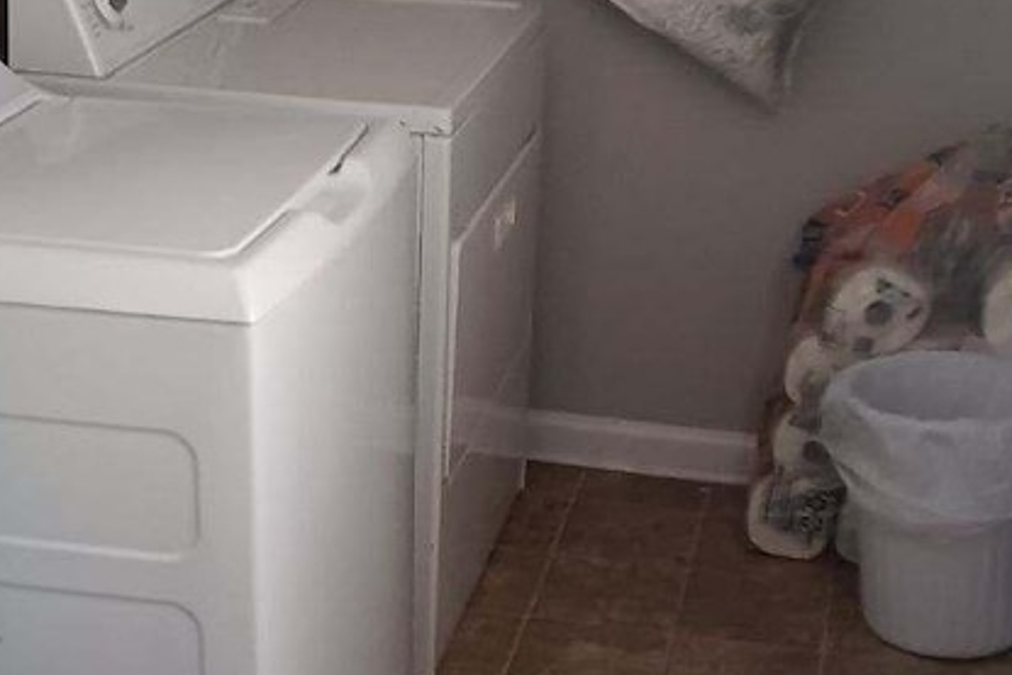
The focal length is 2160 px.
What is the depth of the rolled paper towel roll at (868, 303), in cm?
305.7
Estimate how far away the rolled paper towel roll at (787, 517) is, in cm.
324.6
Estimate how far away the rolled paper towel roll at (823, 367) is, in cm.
312.1
